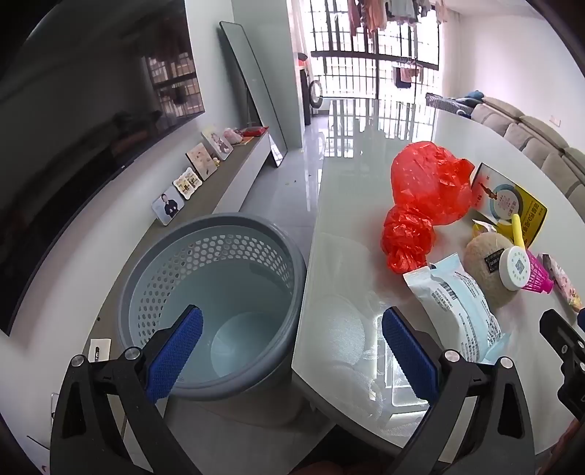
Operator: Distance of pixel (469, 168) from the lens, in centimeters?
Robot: ~16.2 cm.
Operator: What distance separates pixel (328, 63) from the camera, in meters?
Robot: ~2.786 m.
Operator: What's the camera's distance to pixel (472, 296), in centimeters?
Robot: ~13.2 cm.
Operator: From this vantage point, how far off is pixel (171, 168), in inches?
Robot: ~39.3 in.
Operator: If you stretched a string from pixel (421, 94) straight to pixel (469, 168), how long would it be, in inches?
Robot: ~155.9 in.
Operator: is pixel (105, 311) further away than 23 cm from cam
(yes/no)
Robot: Yes.
